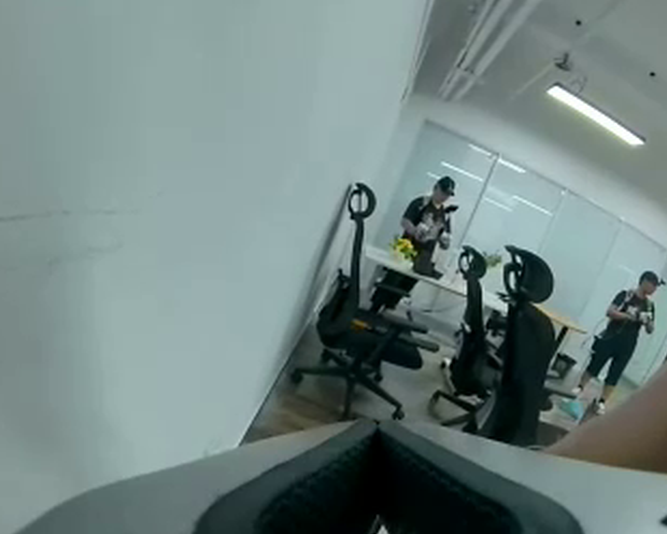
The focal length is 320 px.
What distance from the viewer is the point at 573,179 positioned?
3.470 meters

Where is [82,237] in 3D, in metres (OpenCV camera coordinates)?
(-0.172, -0.019, 0.196)

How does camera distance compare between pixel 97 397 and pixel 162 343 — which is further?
pixel 162 343

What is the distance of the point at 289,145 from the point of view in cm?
53.9

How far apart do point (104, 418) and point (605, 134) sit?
16.959 ft

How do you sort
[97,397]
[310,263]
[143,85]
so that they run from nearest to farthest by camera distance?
[143,85], [97,397], [310,263]

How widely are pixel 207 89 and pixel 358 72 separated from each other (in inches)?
24.72

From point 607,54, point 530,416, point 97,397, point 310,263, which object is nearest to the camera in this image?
point 97,397

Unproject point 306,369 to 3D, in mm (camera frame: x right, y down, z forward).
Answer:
(-155, 573, 1783)

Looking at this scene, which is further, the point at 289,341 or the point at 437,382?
the point at 437,382

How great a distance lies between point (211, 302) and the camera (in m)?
0.480

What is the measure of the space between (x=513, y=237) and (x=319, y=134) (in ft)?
12.527

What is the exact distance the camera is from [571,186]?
137.36 inches

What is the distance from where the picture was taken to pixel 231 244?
47.3 cm

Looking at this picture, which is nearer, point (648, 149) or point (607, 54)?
point (607, 54)

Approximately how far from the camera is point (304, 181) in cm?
74.0

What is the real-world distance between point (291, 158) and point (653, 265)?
5505 millimetres

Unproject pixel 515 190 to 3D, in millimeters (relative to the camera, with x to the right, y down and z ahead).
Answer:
(2259, -963, 3631)

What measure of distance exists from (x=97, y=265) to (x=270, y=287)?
1.966 feet

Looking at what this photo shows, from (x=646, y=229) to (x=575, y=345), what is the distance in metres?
1.989

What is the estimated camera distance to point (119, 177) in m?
0.210

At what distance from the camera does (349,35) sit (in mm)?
558

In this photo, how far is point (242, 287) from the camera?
1.957 feet
